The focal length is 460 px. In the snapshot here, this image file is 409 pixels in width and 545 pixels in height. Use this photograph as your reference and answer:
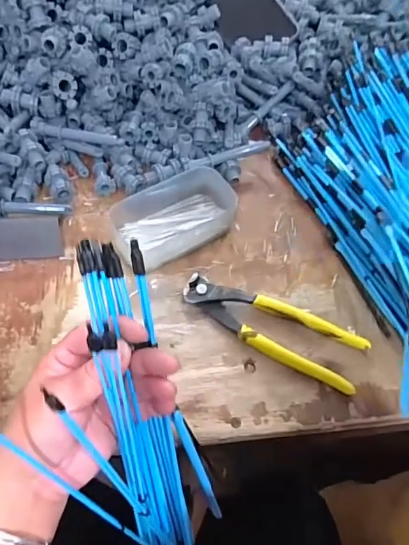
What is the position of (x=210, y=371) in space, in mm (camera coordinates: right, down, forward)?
(5, 84, 384)

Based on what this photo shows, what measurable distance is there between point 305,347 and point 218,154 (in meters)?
0.216

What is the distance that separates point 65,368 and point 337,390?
0.739ft

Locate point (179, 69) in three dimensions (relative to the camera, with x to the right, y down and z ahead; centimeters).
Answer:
(-2.7, -21.3, 51.2)

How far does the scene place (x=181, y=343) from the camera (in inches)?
15.58

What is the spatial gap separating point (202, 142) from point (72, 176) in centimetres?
14.1

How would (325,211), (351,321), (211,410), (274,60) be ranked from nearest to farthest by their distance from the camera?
(211,410) → (351,321) → (325,211) → (274,60)

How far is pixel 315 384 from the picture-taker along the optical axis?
1.258ft

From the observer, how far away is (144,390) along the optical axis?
0.286 m

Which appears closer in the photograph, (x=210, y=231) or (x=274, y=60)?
(x=210, y=231)

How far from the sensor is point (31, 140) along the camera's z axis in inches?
18.31

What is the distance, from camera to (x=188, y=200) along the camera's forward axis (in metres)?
0.485

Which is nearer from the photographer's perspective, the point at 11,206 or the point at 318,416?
the point at 318,416

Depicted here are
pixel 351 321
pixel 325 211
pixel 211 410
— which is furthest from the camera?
pixel 325 211

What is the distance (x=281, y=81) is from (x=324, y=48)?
0.096 meters

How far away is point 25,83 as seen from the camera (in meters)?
0.485

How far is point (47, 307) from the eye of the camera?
1.320 ft

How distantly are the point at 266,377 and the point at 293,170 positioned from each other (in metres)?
0.232

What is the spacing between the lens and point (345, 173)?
46.4 centimetres

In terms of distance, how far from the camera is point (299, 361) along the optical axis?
0.387 meters

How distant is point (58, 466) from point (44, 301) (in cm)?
17.8

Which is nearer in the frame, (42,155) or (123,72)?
(42,155)

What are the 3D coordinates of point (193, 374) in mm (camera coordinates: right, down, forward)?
(-9, 86, 380)
